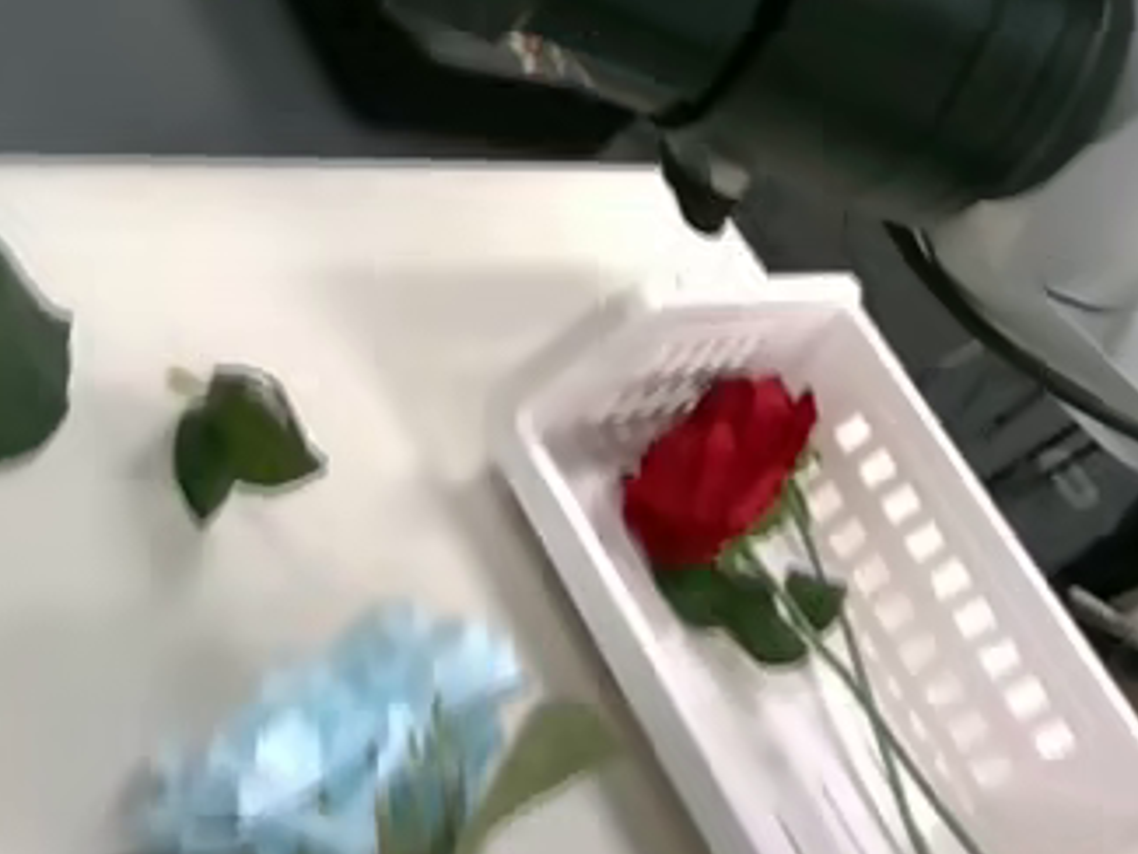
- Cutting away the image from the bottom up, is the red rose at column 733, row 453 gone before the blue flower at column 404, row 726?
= no
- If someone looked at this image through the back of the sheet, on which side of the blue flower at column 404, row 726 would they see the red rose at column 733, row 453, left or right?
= left
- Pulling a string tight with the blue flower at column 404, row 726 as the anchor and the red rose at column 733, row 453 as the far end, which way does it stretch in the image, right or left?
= right
